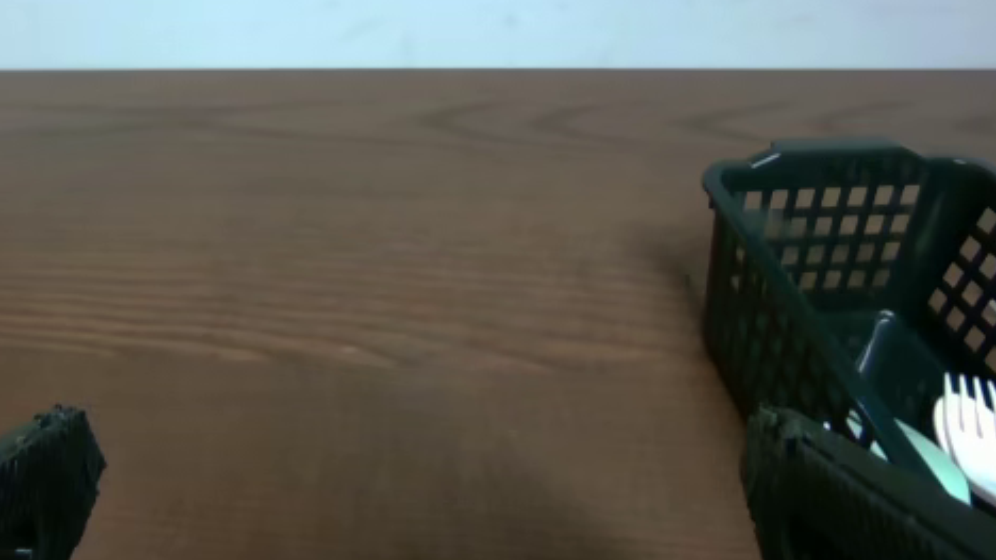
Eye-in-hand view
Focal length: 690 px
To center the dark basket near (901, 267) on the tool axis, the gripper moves 23 cm right and 10 cm down.
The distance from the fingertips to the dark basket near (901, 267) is 33 cm.
